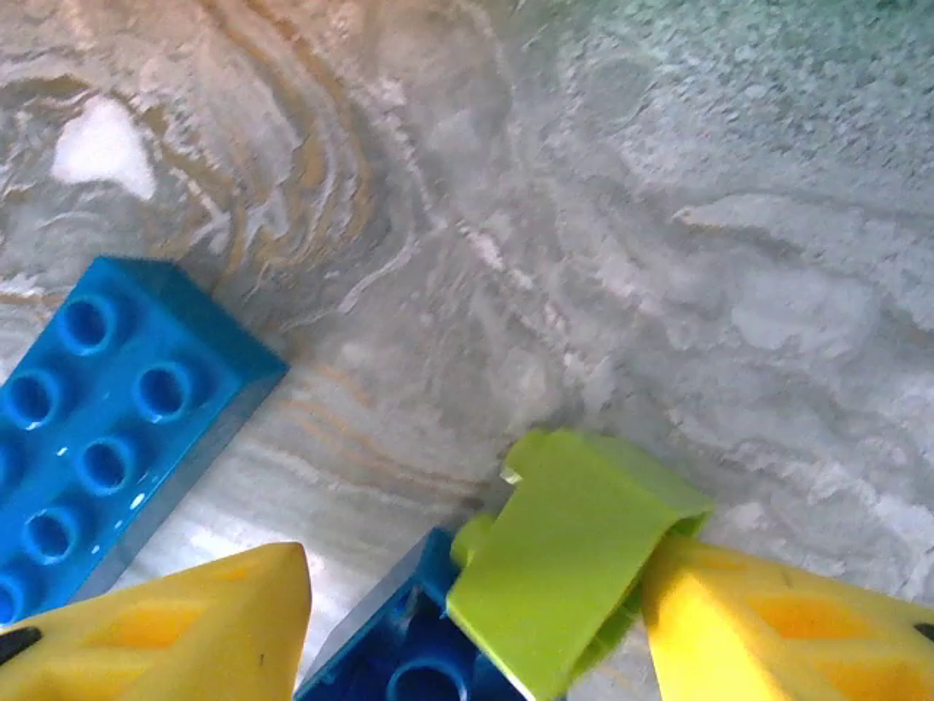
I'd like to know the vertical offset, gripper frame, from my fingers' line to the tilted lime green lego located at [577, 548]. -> 1.4 centimeters up
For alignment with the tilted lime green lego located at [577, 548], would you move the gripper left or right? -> Right
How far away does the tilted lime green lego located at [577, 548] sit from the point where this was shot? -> 7.8 centimeters
